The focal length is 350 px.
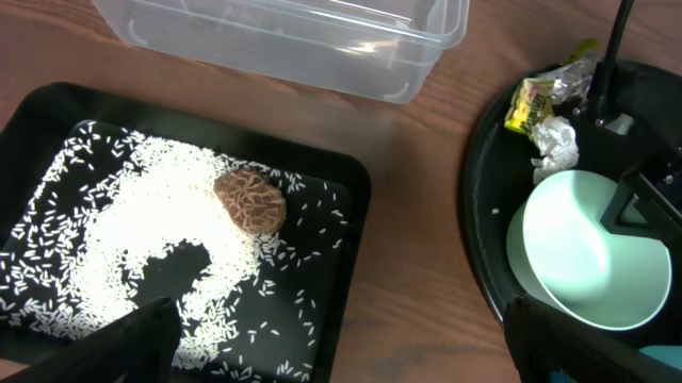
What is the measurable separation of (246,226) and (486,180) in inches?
8.44

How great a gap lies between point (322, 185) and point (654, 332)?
1.012 feet

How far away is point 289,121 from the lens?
32.0 cm

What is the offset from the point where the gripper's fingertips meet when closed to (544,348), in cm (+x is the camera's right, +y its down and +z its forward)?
(4.7, 0.2, -1.6)

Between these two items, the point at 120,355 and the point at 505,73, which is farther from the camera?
the point at 505,73

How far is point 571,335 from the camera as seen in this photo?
7.0 centimetres

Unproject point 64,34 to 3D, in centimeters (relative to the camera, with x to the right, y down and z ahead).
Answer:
(-26.5, -15.0, 32.5)

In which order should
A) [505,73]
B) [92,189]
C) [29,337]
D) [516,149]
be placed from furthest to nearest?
1. [505,73]
2. [516,149]
3. [92,189]
4. [29,337]

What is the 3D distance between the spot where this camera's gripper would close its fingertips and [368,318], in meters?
0.19

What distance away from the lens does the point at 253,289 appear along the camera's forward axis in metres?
0.27

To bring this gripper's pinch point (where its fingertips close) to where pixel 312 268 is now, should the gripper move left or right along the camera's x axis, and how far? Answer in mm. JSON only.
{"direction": "left", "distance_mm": 24}

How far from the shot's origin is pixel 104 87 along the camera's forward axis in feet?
1.02

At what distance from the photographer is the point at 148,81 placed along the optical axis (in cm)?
31.8

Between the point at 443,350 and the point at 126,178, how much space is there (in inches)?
11.52

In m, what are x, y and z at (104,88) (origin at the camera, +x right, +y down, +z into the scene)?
(-0.217, -0.094, 0.311)

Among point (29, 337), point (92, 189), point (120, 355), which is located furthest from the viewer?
point (92, 189)

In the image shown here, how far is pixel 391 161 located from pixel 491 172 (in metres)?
0.09

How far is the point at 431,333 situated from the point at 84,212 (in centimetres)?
29.2

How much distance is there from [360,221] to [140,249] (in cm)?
17.5

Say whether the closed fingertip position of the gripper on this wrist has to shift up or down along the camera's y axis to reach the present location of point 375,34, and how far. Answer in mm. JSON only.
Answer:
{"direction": "up", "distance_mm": 147}

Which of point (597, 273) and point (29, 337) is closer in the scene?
point (29, 337)

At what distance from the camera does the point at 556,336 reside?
74mm

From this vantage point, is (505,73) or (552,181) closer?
(552,181)

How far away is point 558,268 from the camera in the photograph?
29.5 centimetres

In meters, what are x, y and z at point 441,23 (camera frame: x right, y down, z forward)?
(0.078, -0.134, 0.274)

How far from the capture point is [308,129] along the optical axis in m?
0.32

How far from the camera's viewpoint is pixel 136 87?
315mm
